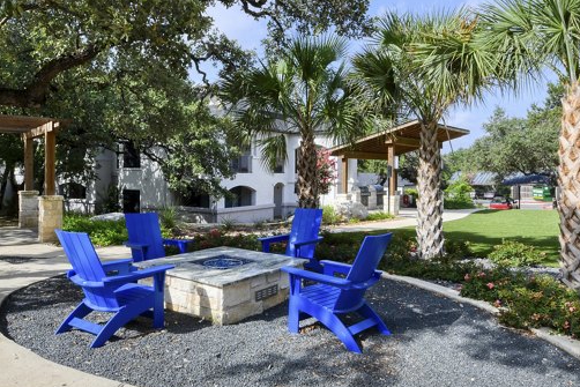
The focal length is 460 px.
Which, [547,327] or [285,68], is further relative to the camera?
[285,68]

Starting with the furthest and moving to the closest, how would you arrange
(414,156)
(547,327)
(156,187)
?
(414,156)
(156,187)
(547,327)

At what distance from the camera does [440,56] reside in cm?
659

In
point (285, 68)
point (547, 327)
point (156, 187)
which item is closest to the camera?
point (547, 327)

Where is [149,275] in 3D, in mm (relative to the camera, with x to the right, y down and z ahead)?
(-1379, 807, 4500)

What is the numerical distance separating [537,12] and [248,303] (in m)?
5.18

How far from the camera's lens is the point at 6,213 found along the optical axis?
2159 centimetres

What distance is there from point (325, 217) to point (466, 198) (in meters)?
20.6

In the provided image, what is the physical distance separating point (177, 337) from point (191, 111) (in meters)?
12.3

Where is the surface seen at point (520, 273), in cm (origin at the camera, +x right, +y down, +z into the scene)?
(311, 108, 619)

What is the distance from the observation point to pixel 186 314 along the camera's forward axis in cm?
512

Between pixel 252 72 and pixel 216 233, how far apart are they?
3554mm

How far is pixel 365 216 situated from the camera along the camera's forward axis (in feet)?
70.4

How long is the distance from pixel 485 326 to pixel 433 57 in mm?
3791

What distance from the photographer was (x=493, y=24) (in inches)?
246

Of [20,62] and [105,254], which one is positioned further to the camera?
[20,62]

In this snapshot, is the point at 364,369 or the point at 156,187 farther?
the point at 156,187

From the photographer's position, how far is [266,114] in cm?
974

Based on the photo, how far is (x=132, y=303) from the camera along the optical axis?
4.33 m

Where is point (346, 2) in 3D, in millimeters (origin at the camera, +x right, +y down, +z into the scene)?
(1308, -4444, 10857)

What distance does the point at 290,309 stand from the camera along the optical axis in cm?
466

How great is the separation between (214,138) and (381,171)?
27906 mm

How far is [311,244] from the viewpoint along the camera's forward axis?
7.37 m
